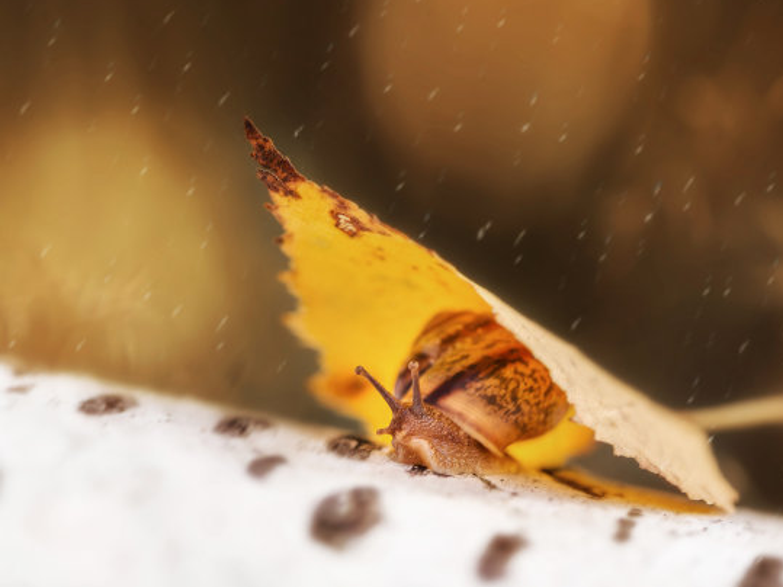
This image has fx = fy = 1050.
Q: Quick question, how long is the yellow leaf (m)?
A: The overall length of the yellow leaf works out to 0.057 m.
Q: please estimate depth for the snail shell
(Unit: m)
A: In camera coordinates, the snail shell has a depth of 0.105 m.
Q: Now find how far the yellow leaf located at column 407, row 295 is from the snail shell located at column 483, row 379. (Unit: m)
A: Going straight from the snail shell located at column 483, row 379 to the yellow leaf located at column 407, row 295 covers 0.011 m.
